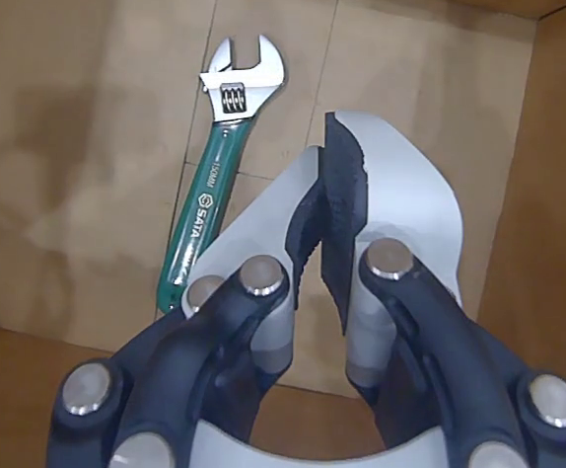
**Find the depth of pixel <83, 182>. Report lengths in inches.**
10.3 in.

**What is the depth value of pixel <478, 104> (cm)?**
23.5 cm.

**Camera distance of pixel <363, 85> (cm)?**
23.9 cm.

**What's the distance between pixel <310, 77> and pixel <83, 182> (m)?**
0.133 m.

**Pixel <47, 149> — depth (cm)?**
26.0 cm.

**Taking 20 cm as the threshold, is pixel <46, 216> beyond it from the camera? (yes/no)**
Yes.

